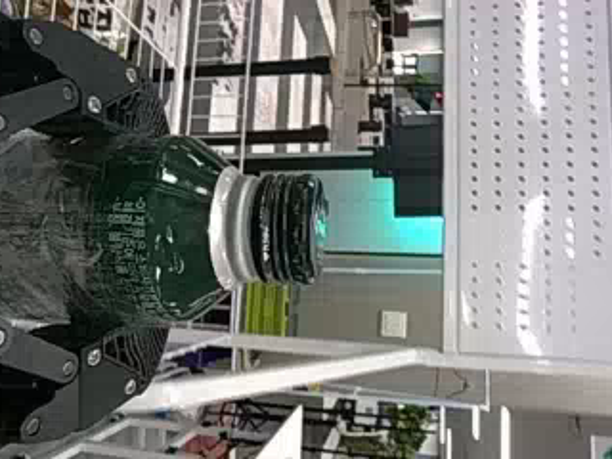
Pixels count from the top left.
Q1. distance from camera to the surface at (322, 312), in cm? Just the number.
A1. 213.3

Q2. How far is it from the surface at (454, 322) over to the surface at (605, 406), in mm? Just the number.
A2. 1899

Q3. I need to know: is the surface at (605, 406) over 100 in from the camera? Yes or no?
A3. no

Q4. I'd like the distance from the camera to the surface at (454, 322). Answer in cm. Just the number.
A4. 44.3

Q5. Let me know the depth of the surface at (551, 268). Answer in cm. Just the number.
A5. 42.9

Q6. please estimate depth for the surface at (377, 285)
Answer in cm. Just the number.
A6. 208.8

